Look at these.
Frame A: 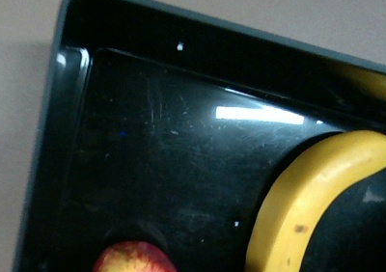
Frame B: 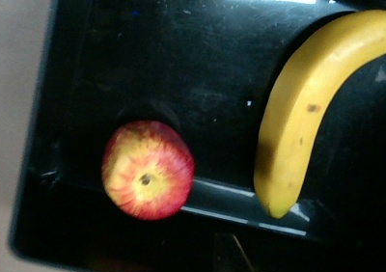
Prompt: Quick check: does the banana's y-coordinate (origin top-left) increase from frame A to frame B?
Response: no

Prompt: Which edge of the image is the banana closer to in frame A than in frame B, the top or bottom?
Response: bottom

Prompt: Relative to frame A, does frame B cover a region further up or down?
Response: down

